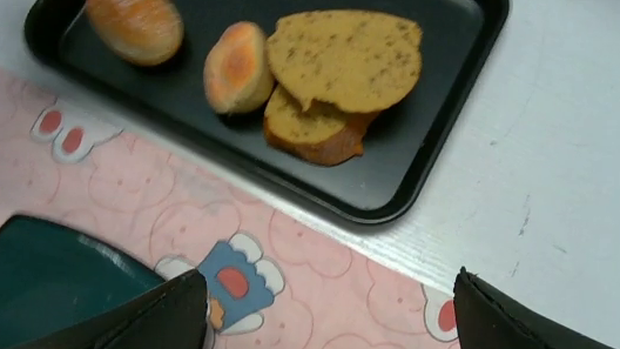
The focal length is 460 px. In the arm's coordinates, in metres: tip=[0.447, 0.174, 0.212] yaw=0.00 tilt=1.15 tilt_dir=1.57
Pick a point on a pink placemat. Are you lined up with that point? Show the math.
Pink placemat: pixel (308, 315)
Where the gripper would land if it went straight down: (340, 321)
Gap right in the picture ~ -0.024 m
Gap up in the picture ~ 0.004 m
Picture right, in the arm's axes = (cos(yaw), sin(yaw)) = (cos(0.00), sin(0.00)) = (1.000, 0.000)
Picture up, in the arm's axes = (-sin(yaw), cos(yaw)) = (0.000, 1.000)
Move = gap right * picture right + gap up * picture up = -0.024 * (1.000, 0.000) + 0.004 * (0.000, 1.000) = (-0.024, 0.004) m
Goal = tip + move = (0.447, 0.174) + (-0.024, 0.004) = (0.423, 0.178) m
Length of the move = sqrt((-0.024)**2 + 0.004**2) = 0.024 m
Lined up (within 0.02 m)? 0.024 >= 0.02, so no
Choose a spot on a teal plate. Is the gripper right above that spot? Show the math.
Teal plate: pixel (45, 276)
Where the gripper would land if it went straight down: (340, 321)
Gap right in the picture ~ -0.211 m
Gap up in the picture ~ 0.027 m
Picture right, in the arm's axes = (cos(yaw), sin(yaw)) = (cos(0.00), sin(0.00)) = (1.000, 0.000)
Picture up, in the arm's axes = (-sin(yaw), cos(yaw)) = (0.000, 1.000)
Move = gap right * picture right + gap up * picture up = -0.211 * (1.000, 0.000) + 0.027 * (0.000, 1.000) = (-0.211, 0.027) m
Goal = tip + move = (0.447, 0.174) + (-0.211, 0.027) = (0.236, 0.201) m
Length of the move = sqrt((-0.211)**2 + 0.027**2) = 0.213 m
Lined up (within 0.02 m)? 0.213 >= 0.02, so no
